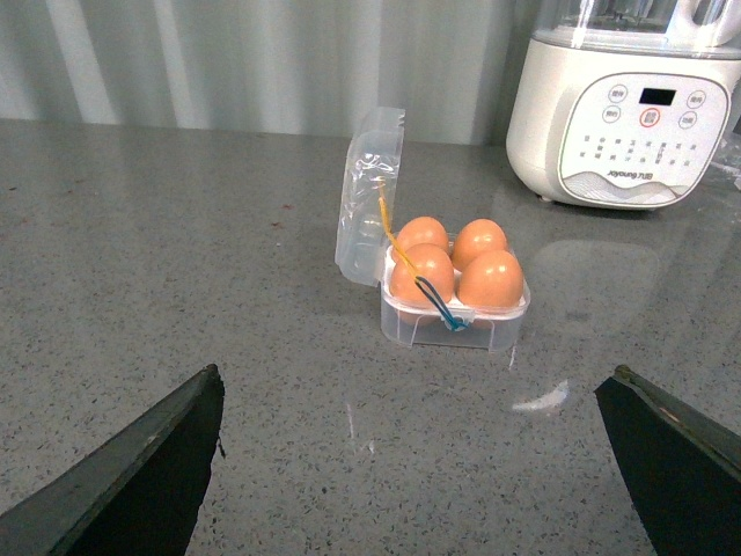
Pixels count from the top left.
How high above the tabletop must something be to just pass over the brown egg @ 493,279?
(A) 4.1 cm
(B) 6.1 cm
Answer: B
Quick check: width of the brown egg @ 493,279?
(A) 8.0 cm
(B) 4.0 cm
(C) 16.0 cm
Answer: B
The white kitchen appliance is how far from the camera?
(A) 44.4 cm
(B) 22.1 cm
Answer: A
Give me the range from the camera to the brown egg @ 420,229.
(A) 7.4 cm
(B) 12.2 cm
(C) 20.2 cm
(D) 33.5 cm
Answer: D
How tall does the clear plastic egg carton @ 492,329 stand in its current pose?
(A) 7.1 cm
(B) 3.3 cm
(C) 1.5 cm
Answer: B
